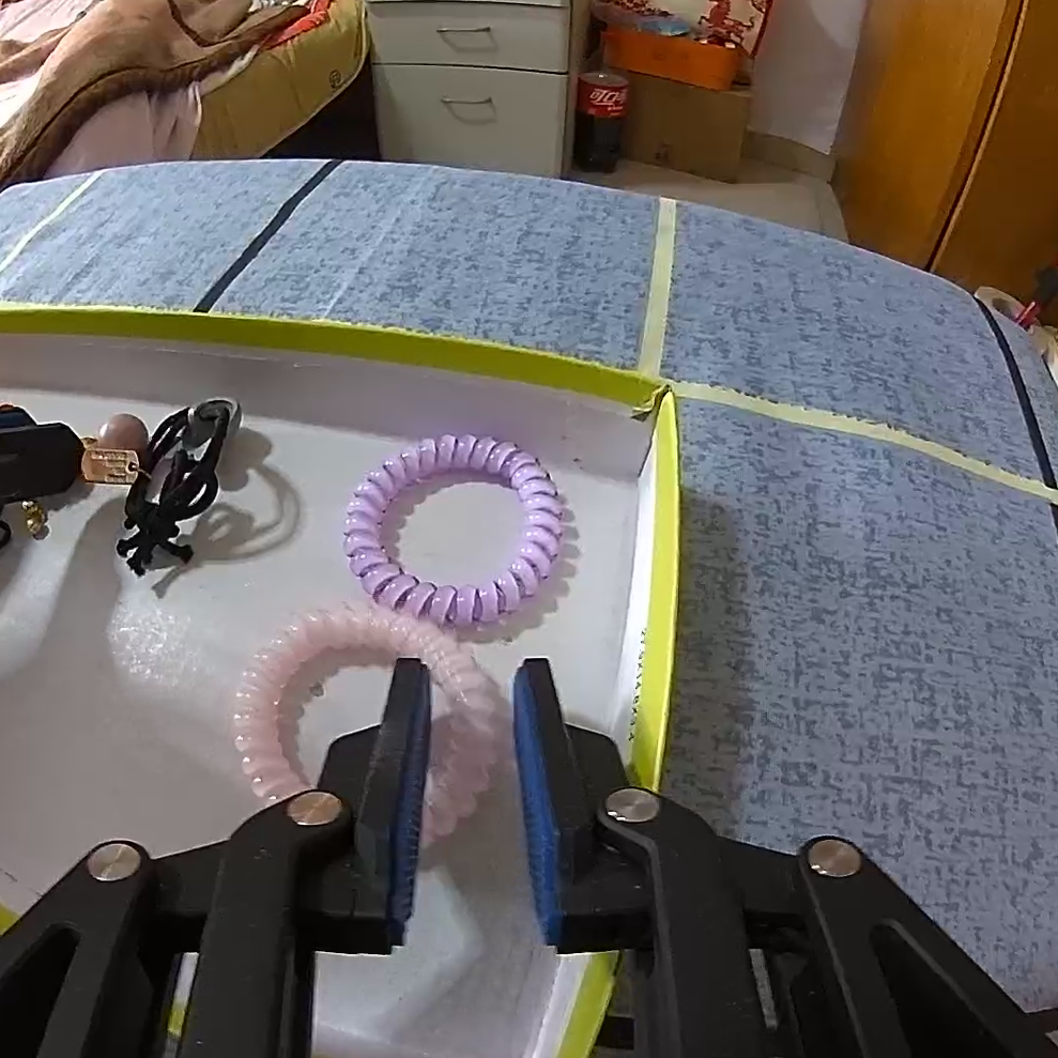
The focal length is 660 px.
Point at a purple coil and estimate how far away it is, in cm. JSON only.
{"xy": [438, 457], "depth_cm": 16.4}
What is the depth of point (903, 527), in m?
0.156
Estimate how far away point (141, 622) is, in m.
0.145
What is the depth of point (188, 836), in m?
0.117
